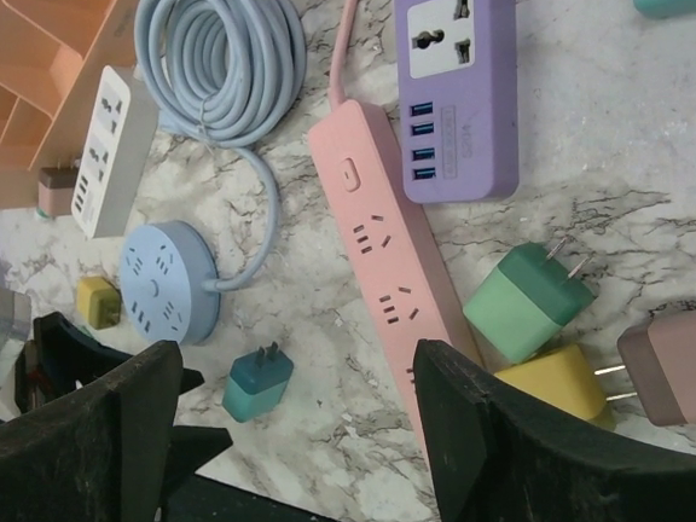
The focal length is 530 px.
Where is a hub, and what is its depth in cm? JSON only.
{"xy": [167, 279], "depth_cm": 42.7}
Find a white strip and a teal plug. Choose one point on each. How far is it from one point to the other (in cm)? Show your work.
White strip: at (112, 148), depth ~ 44.5 cm
Teal plug: at (256, 382), depth ~ 36.6 cm
Difference in the image plane ~ 22.8 cm
Depth difference = 44.5 - 36.6 = 7.9 cm
Distance = sqrt(difference in the image plane**2 + depth difference**2) = sqrt(22.8**2 + 7.9**2) = 24.1 cm
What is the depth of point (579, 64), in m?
0.236
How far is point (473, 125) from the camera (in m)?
0.242
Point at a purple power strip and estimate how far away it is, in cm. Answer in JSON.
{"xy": [456, 96], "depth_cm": 24.5}
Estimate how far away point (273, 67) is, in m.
0.312
